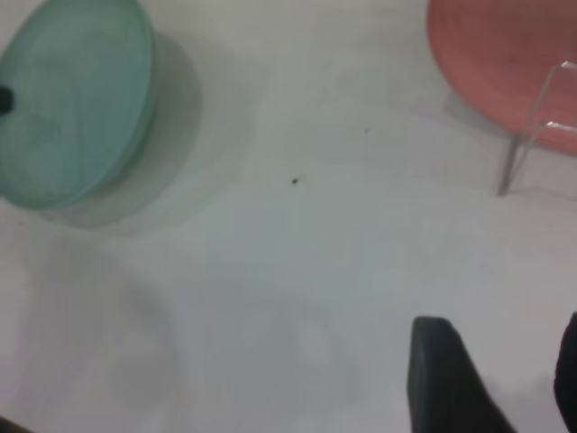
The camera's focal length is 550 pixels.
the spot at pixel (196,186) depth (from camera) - 44.4 cm.
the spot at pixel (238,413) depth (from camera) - 37.4 cm.
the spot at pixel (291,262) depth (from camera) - 39.8 cm.
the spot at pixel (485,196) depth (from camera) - 37.1 cm.
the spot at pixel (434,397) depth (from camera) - 9.2 cm.
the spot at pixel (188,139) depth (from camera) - 46.1 cm.
